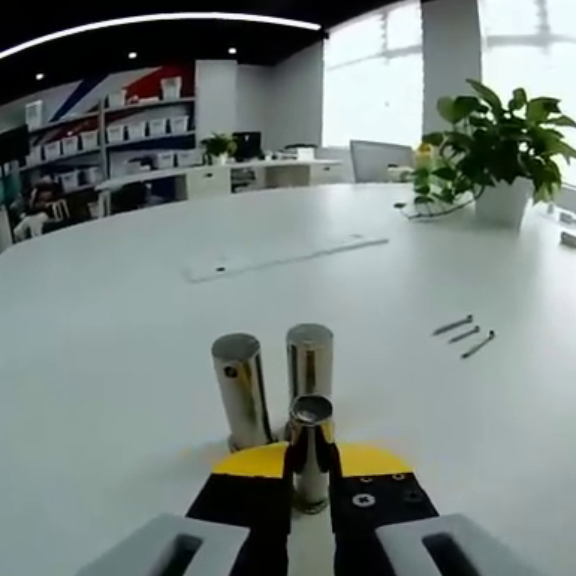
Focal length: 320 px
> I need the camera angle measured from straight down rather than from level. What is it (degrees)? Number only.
65
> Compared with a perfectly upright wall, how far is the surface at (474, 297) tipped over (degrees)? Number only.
90
